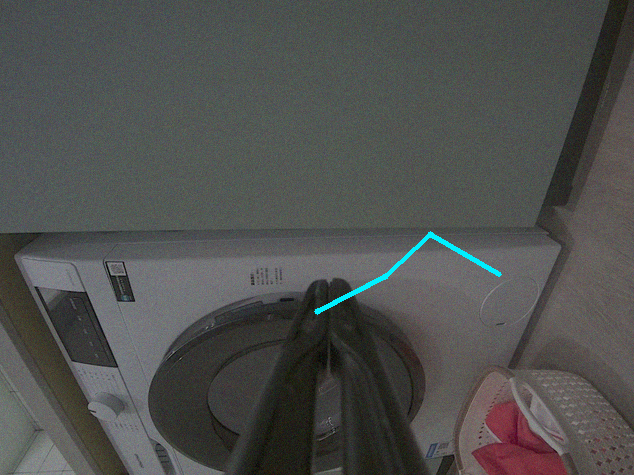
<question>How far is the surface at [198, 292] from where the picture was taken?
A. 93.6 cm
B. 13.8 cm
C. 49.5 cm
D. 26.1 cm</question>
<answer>C</answer>
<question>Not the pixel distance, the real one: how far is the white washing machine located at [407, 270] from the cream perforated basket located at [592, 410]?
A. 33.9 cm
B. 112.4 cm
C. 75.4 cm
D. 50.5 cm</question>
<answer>A</answer>
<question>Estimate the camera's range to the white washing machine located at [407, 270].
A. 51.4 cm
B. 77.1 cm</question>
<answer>A</answer>
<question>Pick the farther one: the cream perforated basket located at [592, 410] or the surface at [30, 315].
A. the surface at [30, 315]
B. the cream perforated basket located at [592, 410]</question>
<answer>A</answer>
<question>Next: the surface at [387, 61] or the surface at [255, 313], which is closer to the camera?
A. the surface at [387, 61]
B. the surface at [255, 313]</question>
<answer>A</answer>
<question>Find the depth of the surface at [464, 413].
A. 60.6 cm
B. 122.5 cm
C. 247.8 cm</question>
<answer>A</answer>
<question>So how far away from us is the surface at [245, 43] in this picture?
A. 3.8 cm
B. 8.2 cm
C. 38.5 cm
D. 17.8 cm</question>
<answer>C</answer>
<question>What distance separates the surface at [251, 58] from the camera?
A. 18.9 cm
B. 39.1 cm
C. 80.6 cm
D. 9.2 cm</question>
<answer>B</answer>
